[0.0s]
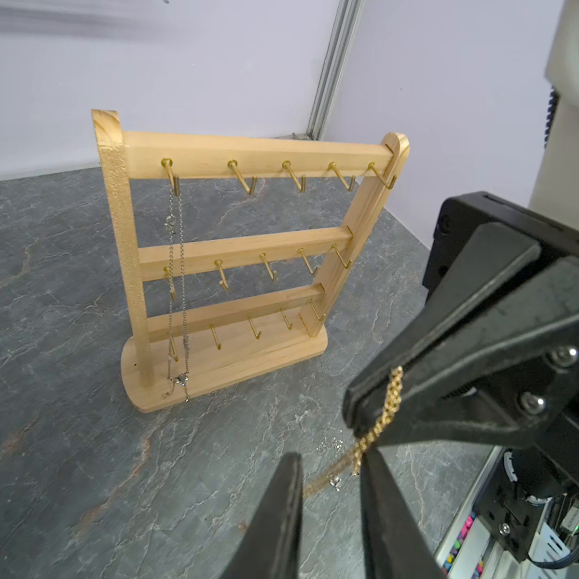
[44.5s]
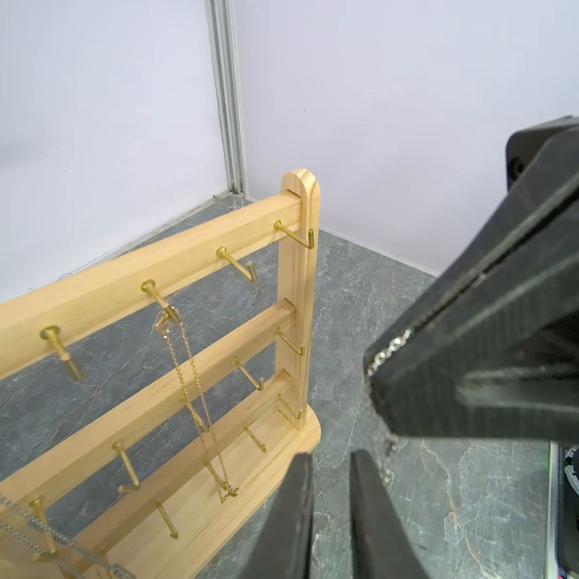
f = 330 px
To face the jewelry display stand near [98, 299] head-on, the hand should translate 10.3 centimetres to the left and 1.6 centimetres up.
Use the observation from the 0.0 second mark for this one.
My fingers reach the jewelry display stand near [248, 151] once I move 5.1 centimetres to the left, 6.5 centimetres up and 17.1 centimetres forward.
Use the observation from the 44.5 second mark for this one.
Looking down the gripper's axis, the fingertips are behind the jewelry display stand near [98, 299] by 6.6 centimetres.
